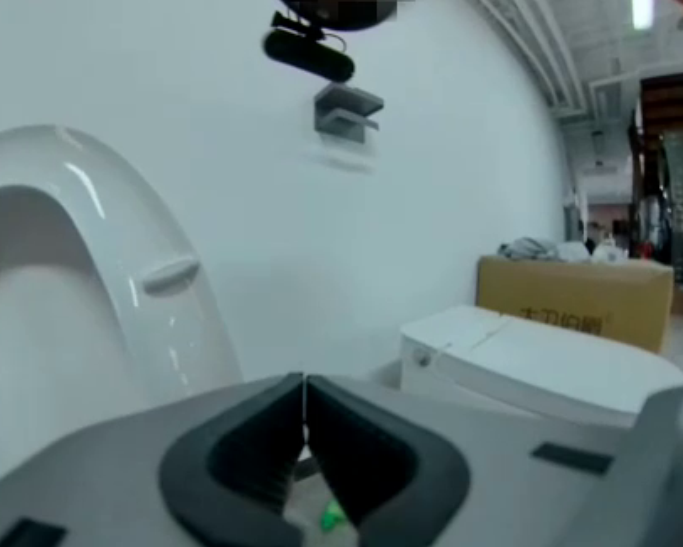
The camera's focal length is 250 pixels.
From where the picture was taken, the surface at <268, 169> is about 0.514 metres away.
Along the optical axis, the surface at <261, 275> is offset behind the surface at <88, 350> by 0.395 metres.
The camera is separated from the surface at <396, 234> by 0.778 metres.
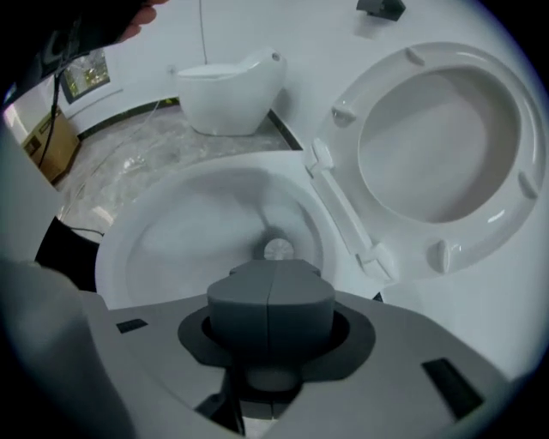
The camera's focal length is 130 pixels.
From where the picture was taken, the surface at <370, 180> is about 0.202 metres away.
Along the optical axis, the surface at <359, 279> is offset behind the surface at <159, 208> by 0.042 metres.
The camera is separated from the surface at <256, 339> by 0.048 metres.
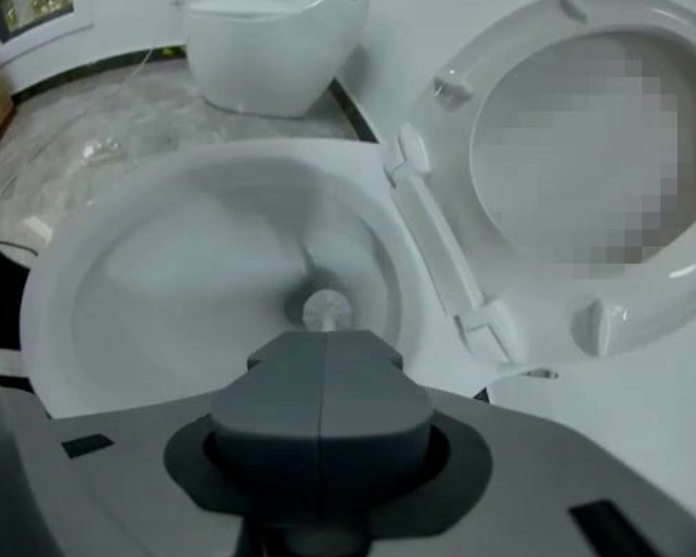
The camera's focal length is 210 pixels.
From where the picture was taken, the surface at <194, 173> is about 0.170 metres away.
Along the optical axis, the surface at <373, 137> is offset behind the surface at <464, 363> by 0.575 metres.
The camera is separated from the surface at <365, 124> by 0.825 metres.
